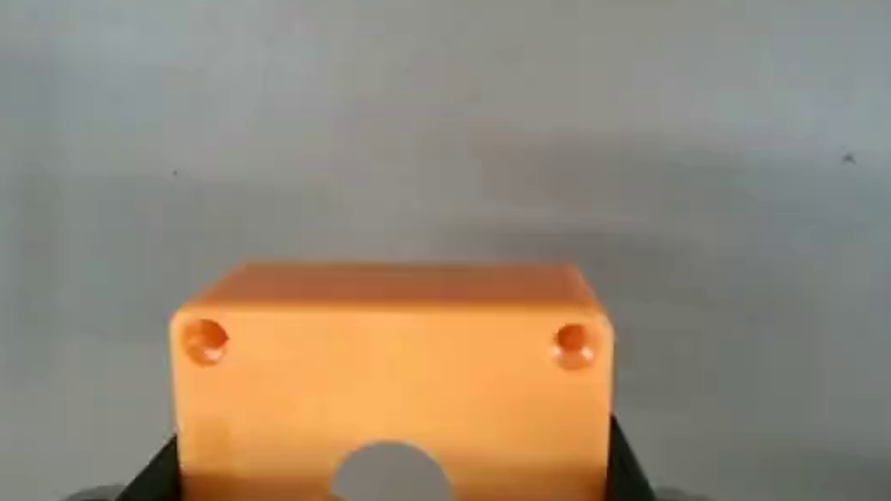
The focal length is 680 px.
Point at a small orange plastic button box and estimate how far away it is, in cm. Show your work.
Pixel: (311, 364)
Edges: (179, 440), (607, 440)
Apparent size = 607 - 179 = 428 px
Real size ≈ 7.4 cm
Distance from the camera = focal length · real size / apparent size = 680 · 7.4 / 428 = 11.8 cm
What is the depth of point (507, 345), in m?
0.11
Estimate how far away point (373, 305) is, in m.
0.11
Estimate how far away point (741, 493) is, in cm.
32.2
